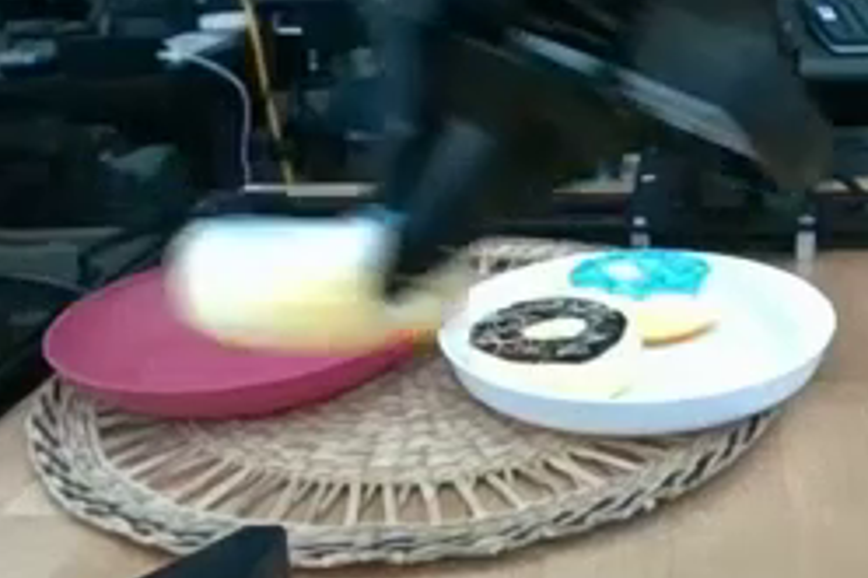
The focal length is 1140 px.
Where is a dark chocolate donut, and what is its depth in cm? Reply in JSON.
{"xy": [502, 338], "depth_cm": 53.4}
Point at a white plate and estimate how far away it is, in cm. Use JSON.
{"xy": [712, 376], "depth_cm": 50.9}
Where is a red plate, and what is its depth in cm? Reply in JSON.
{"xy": [159, 348], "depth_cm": 59.0}
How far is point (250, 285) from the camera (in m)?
0.317
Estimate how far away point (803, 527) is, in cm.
43.9
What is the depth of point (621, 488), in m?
0.459
